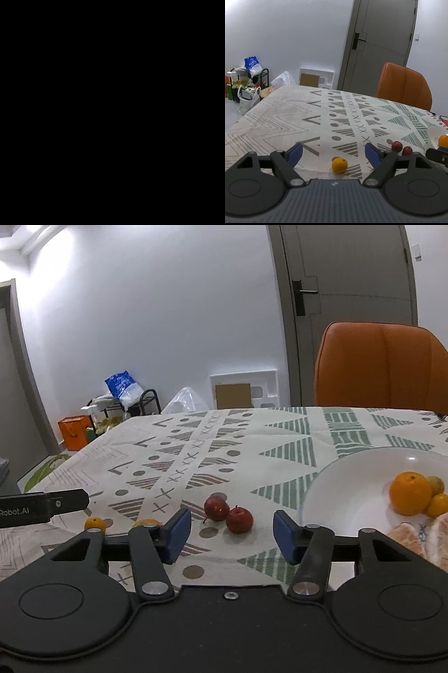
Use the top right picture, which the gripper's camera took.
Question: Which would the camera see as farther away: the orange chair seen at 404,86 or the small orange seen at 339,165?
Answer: the orange chair

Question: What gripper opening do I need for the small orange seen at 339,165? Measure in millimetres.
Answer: 25 mm

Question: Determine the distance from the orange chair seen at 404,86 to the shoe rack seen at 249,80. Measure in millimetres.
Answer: 1810 mm

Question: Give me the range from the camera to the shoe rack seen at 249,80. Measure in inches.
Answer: 57.0 in

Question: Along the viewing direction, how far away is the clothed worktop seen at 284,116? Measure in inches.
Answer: 11.2 in

